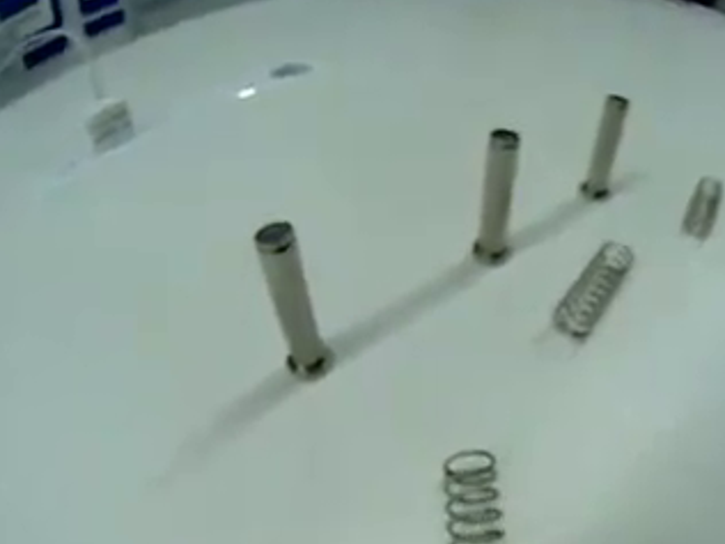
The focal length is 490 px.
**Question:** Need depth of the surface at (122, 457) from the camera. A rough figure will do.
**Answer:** The surface at (122, 457) is at a depth of 0.15 m.

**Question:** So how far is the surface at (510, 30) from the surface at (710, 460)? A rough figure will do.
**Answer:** The real-world distance between the surface at (510, 30) and the surface at (710, 460) is approximately 0.55 m.

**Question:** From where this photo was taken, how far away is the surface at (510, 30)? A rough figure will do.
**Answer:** The z-distance from the camera to the surface at (510, 30) is 0.53 m.

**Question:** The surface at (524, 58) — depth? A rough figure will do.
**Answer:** The distance from the camera to the surface at (524, 58) is 0.44 m.

